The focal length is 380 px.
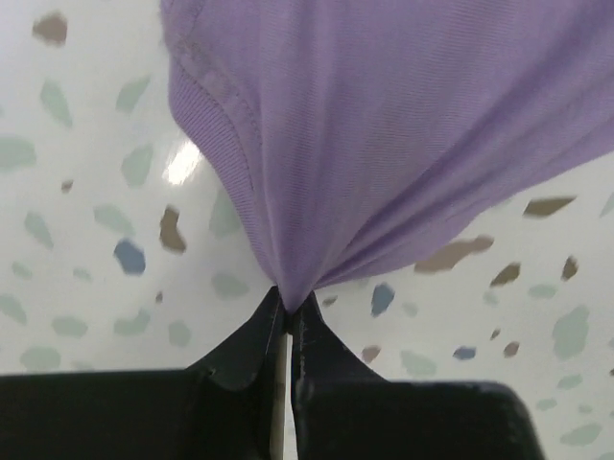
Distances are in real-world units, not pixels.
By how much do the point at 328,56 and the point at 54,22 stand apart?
3.42 inches

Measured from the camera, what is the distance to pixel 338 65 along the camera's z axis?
121mm

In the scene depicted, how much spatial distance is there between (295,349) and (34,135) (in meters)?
0.121

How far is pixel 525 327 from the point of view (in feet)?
0.530

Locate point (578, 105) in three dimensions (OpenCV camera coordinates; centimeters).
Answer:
(8.7, -4.2, 12.2)

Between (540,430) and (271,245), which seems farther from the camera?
(540,430)

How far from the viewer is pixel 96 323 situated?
164 mm

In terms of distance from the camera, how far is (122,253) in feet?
0.490

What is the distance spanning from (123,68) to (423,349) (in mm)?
161

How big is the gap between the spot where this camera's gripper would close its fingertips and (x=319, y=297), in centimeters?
1.4

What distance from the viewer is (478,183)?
0.432 ft

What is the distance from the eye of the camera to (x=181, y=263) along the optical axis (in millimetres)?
151

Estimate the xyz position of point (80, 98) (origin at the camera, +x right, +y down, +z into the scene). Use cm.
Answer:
(-7.9, -4.6, 12.5)

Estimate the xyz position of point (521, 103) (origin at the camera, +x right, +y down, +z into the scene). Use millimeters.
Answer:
(68, -42, 122)

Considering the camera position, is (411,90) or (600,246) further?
(600,246)

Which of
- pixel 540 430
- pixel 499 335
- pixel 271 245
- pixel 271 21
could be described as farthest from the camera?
pixel 540 430

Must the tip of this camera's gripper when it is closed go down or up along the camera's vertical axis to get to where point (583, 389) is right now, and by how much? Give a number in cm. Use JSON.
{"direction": "down", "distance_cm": 5.0}

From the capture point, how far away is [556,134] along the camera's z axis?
124 millimetres

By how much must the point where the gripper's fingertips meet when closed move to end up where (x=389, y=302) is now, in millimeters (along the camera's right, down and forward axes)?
(40, 5, 9)

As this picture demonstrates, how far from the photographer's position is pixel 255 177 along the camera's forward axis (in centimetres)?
13.3

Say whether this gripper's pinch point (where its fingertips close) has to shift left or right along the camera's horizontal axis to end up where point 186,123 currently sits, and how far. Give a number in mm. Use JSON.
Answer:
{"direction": "left", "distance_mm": 35}

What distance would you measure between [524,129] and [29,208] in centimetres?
18.2

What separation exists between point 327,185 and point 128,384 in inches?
4.20

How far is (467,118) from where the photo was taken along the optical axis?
12.6 centimetres

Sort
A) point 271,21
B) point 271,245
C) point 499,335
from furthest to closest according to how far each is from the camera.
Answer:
point 499,335 → point 271,245 → point 271,21

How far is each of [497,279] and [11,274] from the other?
0.201 m

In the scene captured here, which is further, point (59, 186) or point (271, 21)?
point (59, 186)
